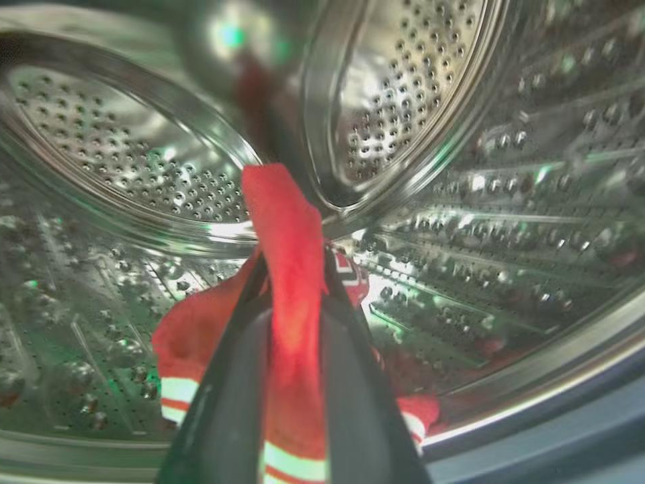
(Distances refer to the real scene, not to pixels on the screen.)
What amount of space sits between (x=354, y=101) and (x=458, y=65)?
0.371 ft

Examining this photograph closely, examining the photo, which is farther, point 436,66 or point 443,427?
point 436,66

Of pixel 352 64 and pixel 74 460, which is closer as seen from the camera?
pixel 74 460

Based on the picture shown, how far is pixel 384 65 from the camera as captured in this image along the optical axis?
1.144ft

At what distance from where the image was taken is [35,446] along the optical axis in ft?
0.460

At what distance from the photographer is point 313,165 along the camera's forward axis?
405mm

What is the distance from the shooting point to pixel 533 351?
191 mm

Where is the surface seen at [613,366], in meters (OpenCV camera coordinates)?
(0.136, 0.058, 0.158)

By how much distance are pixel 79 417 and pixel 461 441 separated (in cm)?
20.7

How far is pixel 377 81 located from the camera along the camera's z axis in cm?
35.7

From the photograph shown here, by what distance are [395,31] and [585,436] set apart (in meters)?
0.356

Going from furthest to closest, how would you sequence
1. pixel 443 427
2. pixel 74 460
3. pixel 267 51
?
pixel 267 51 > pixel 443 427 > pixel 74 460

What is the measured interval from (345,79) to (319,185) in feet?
0.409

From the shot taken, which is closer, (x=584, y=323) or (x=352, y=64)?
(x=584, y=323)

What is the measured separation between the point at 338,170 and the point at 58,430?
34.8 cm

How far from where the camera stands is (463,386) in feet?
0.674

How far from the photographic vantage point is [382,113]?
1.224 ft

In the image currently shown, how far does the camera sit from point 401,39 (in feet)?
1.098

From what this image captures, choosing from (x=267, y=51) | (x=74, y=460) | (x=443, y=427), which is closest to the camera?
(x=74, y=460)

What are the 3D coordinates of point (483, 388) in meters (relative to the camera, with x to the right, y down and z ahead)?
(0.093, 0.085, 0.196)

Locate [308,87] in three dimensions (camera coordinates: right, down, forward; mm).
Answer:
(-16, -164, 344)

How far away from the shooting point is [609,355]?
0.161m
